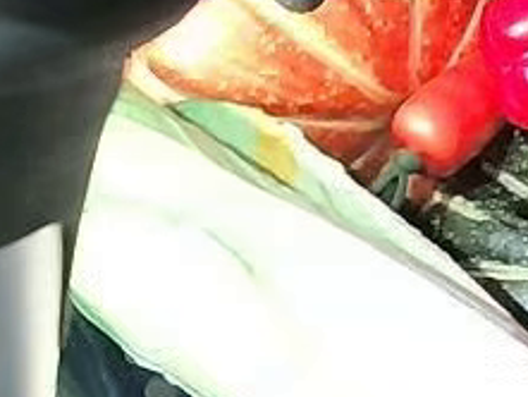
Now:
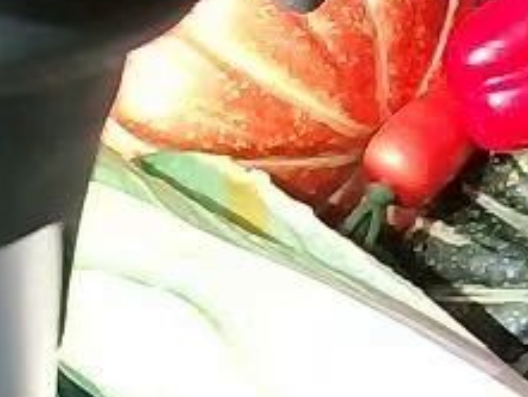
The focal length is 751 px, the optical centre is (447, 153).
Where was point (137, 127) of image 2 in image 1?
[169, 75]
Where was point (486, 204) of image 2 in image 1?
[507, 183]
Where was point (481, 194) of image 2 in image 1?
[503, 173]
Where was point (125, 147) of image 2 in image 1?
[157, 93]
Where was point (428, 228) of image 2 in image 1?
[448, 202]
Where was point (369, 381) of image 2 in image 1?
[398, 336]
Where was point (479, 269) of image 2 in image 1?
[497, 245]
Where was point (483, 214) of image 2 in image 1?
[504, 192]
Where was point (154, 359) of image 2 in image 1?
[180, 299]
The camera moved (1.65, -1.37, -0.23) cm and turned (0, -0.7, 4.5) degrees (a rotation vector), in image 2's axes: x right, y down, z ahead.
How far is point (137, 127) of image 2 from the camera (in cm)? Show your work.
Same point in image 1: (169, 75)
Lens distortion: small
With the camera's turn undone = (169, 75) rotated by (0, 0.7, -4.5) degrees = (174, 97)
Disparity in x = 174 - 137 = 37 px
Pixels from centre = 174 - 447 = -273 px
Depth = (focal length * move right - pixels from centre * move ahead) / disparity = (751 * 1.65 - (-273) * (-0.23)) / 37 = (1239.15 - 62.79) / 37 = 1176.36 / 37 = 31.8 cm
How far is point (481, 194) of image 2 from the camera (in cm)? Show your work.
Same point in image 1: (503, 173)
Lens distortion: small
With the camera's turn undone = (503, 173) rotated by (0, 0.7, -4.5) degrees = (514, 168)
Disparity in x = 514 - 481 = 33 px
Pixels from centre = 514 - 447 = 67 px
Depth = (focal length * move right - pixels from centre * move ahead) / disparity = (751 * 1.65 - 67 * (-0.23)) / 33 = (1239.15 - (-15.41)) / 33 = 1254.56 / 33 = 38.0 cm
